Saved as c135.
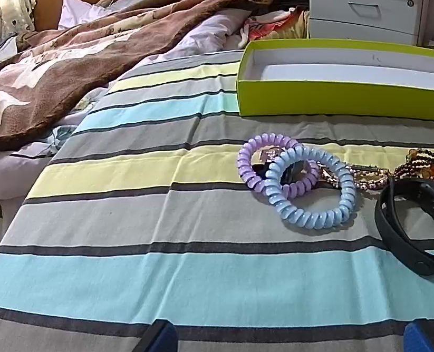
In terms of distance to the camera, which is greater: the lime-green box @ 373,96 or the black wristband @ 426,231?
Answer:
The lime-green box is farther.
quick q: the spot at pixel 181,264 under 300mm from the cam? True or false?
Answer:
true
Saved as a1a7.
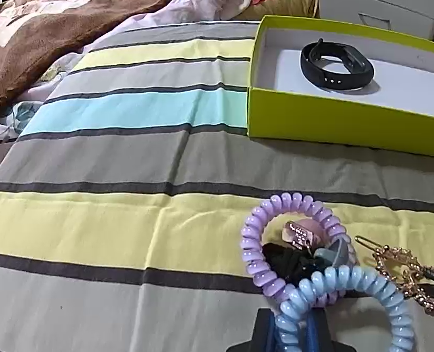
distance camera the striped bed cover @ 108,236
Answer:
Maybe 157mm.
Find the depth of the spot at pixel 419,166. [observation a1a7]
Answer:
I'd estimate 175mm.
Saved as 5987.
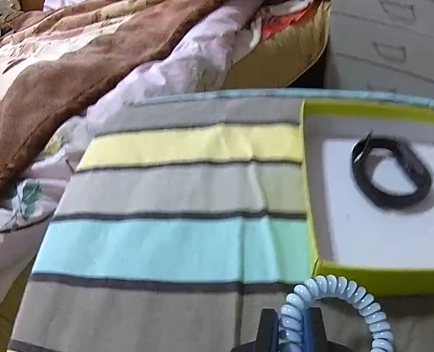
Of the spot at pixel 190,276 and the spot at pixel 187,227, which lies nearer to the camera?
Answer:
Closer: the spot at pixel 190,276
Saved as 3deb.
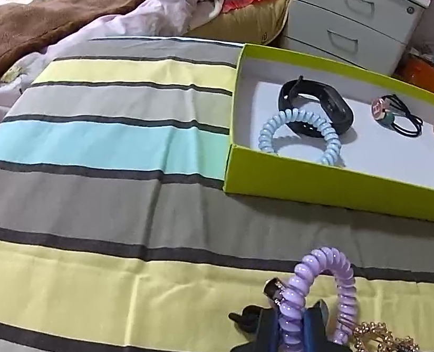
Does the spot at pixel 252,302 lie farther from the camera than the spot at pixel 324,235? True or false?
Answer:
false
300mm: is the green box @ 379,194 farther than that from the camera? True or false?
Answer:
false
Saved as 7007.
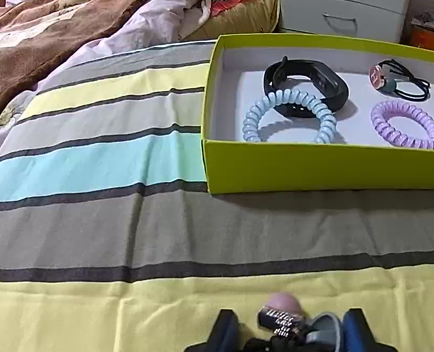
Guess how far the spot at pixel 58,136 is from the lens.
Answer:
The camera is 233mm from the spot at pixel 58,136.
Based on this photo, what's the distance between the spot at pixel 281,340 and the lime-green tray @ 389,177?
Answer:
105mm or so.
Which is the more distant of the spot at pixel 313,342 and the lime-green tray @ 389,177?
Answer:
The lime-green tray @ 389,177 is deeper.
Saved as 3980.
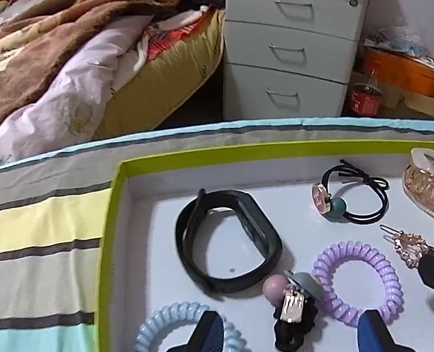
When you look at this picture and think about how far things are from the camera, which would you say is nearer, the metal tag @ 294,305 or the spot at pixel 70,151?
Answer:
The metal tag @ 294,305, I think.
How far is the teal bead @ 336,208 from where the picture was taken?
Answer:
Maybe 194mm.
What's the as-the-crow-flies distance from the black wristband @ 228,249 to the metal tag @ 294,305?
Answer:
Approximately 59mm.
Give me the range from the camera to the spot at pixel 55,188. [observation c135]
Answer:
259mm or so.
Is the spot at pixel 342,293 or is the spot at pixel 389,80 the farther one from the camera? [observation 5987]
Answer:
I think the spot at pixel 389,80.
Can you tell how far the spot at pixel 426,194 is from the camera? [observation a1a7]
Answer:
That's 159mm.
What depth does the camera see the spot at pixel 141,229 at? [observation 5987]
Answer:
212mm from the camera.
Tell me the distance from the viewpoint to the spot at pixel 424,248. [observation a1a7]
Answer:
About 135mm from the camera.
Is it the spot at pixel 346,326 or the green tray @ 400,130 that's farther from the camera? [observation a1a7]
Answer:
The green tray @ 400,130.
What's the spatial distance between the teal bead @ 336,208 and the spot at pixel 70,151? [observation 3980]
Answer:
That's roughly 229mm.
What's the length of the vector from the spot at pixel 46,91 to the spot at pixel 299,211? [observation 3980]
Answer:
My estimate is 513mm.
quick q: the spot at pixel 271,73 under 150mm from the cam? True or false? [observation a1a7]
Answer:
false
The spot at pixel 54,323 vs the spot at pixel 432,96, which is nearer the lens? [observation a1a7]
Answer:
The spot at pixel 54,323, I think.
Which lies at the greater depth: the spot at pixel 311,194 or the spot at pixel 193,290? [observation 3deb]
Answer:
The farther one is the spot at pixel 311,194.
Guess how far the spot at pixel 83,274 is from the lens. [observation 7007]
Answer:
The camera is 143mm from the spot at pixel 83,274.
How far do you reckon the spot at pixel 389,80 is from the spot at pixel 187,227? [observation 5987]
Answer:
About 940mm.
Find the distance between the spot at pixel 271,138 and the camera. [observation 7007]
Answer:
That's 196mm.
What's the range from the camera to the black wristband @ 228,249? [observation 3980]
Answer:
About 187mm from the camera.
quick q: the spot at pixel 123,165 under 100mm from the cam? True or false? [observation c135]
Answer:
false
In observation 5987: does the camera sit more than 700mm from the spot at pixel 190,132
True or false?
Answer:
false
